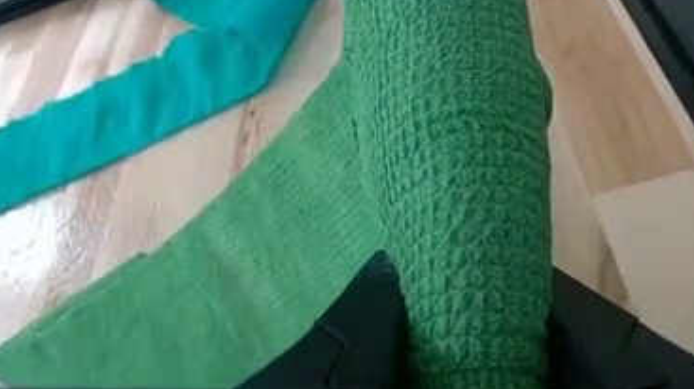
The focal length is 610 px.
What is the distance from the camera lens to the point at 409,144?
0.088 m

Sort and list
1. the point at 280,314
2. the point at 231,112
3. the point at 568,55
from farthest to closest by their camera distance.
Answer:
the point at 231,112 → the point at 568,55 → the point at 280,314

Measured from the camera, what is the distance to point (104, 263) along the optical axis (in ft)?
1.152

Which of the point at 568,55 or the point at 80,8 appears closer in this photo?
the point at 568,55

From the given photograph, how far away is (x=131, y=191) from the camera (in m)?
0.383

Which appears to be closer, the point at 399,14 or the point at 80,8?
the point at 399,14

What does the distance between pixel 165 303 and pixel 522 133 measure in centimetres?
25.0

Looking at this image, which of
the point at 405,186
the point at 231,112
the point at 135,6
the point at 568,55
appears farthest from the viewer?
the point at 135,6

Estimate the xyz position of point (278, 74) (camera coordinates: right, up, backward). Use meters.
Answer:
(-0.043, 0.078, -0.399)

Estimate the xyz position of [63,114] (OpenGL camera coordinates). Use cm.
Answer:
(-20.9, 6.0, -46.6)

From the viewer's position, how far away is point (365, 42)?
0.099m

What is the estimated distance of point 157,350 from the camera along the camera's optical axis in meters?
0.289

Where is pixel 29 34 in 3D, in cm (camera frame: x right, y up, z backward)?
(-29.6, 15.0, -58.7)

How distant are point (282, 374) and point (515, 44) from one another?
2.35 inches

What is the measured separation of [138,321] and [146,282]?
21 millimetres

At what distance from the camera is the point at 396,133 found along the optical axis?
0.090m

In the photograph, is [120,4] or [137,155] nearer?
[137,155]

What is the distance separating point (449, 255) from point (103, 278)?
0.964 ft

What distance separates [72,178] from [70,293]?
9.6 cm

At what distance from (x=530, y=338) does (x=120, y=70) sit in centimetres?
46.3

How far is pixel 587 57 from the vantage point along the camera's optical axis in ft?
1.005

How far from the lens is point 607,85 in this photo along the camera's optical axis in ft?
0.952

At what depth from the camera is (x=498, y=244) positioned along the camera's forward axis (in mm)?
80
